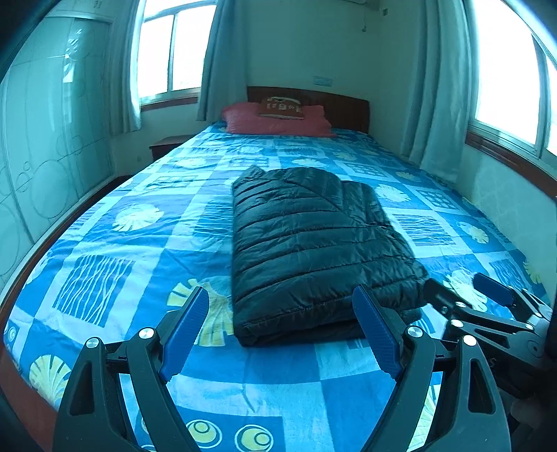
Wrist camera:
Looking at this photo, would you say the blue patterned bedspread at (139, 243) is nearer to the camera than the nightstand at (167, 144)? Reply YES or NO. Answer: YES
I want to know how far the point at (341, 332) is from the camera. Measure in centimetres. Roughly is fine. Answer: Its depth is about 23 centimetres.
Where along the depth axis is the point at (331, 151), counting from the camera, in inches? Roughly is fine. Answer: About 42 inches.
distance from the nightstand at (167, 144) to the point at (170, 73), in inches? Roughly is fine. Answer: approx 35 inches
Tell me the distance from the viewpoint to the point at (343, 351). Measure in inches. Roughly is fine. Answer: That's 9 inches.
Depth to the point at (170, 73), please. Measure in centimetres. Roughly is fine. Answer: That's 151 centimetres.
